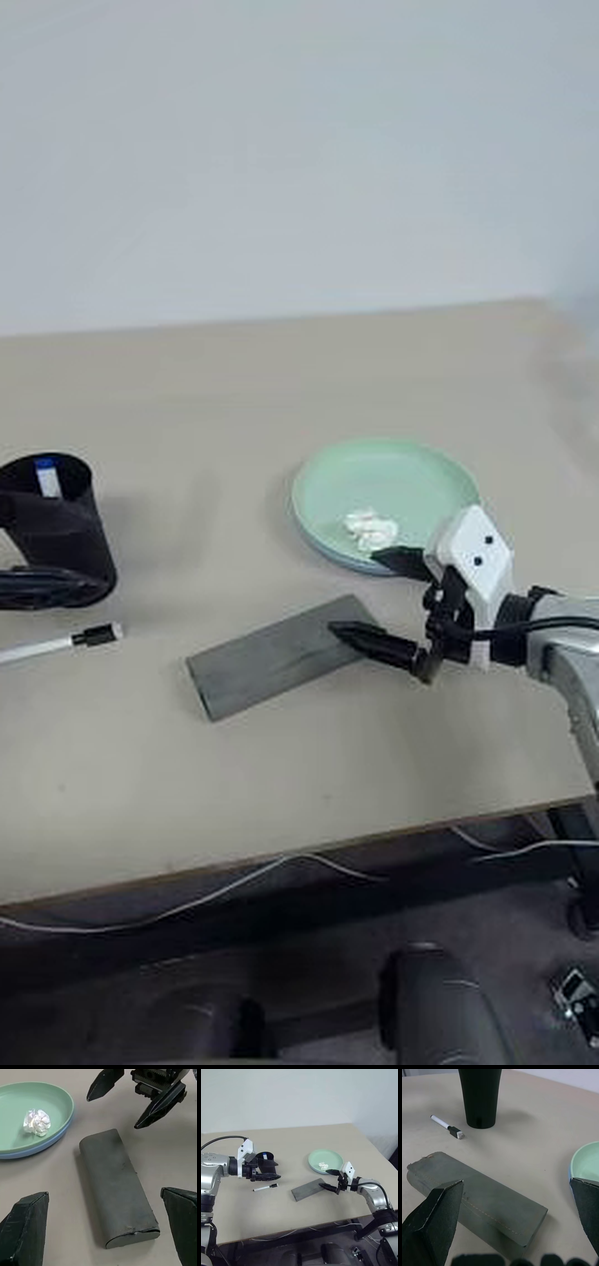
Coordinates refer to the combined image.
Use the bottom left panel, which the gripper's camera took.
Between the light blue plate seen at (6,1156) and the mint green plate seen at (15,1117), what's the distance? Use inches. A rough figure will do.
Approximately 4 inches.
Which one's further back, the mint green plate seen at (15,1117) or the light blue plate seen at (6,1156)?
The mint green plate.
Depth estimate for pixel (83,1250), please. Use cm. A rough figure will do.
Approximately 24 centimeters.
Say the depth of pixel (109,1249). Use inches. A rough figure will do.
Approximately 9 inches.
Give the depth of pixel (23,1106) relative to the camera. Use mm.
Approximately 391 millimeters.
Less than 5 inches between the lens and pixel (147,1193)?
No.
